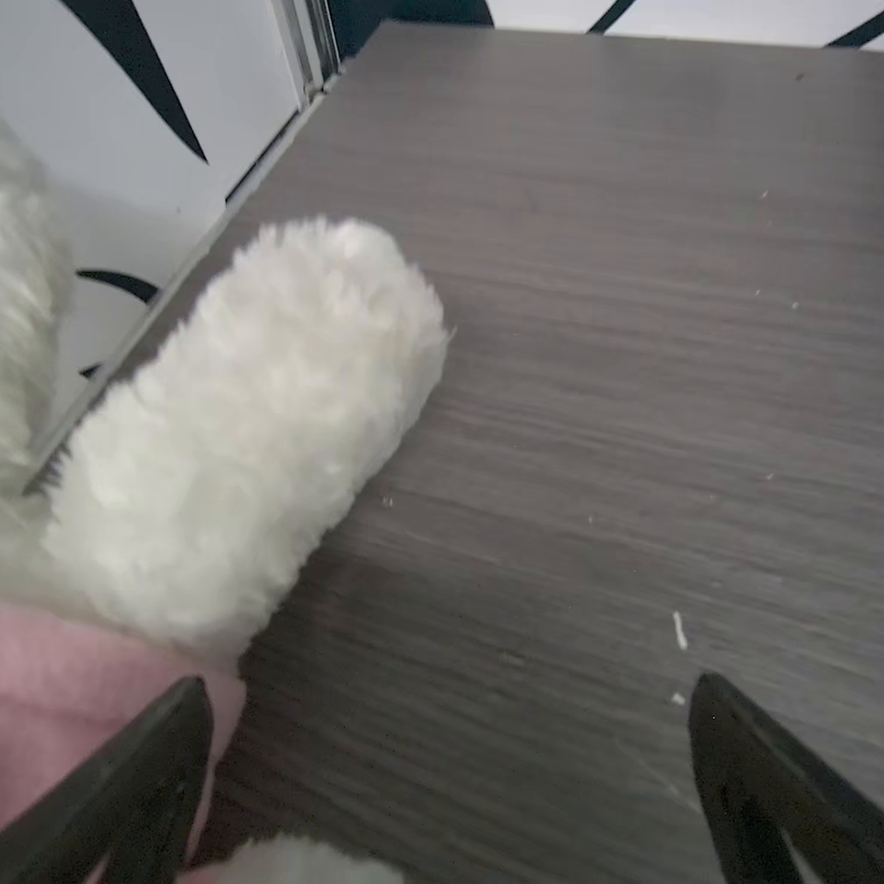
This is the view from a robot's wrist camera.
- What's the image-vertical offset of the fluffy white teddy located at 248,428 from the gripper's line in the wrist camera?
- About 3.9 cm up.
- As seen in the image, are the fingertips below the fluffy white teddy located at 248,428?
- Yes.
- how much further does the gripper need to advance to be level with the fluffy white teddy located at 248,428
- Estimated 3.4 cm.
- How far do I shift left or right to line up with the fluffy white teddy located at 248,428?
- Best guess: 4.2 cm to the left.
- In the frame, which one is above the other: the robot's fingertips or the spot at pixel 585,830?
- In the frame, the robot's fingertips are above the spot at pixel 585,830.
